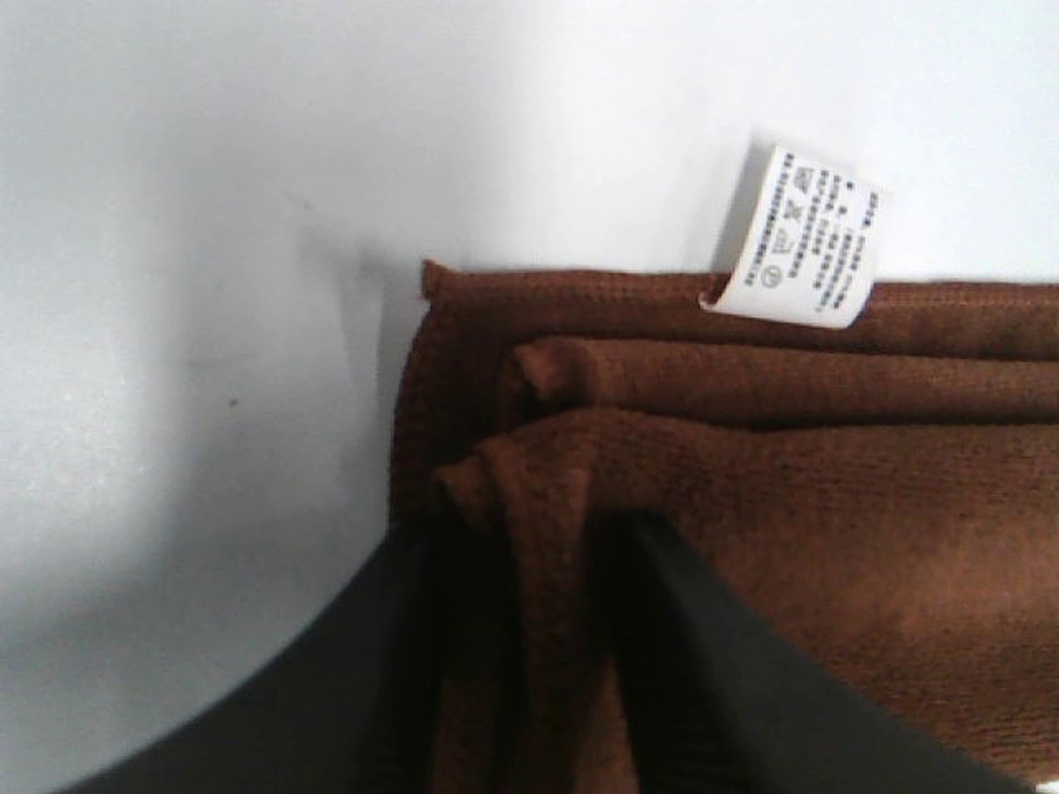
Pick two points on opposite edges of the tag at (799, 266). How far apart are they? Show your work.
Real span ≈ 2.7 cm
Opposite edges: (774, 319), (843, 173)
Span in pixels = √((843 - 774)² + (319 - 173)²) = 161 px
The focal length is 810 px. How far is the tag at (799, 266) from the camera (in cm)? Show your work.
Distance = focal length × real span / span in pixels = 810 × 2.7 / 161 = 13.6 cm
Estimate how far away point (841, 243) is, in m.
0.137
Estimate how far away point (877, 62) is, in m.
0.149
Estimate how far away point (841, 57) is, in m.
0.147
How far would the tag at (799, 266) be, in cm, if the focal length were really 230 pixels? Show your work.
Distance = focal length × real span / span in pixels = 230 × 2.7 / 161 = 3.9 cm
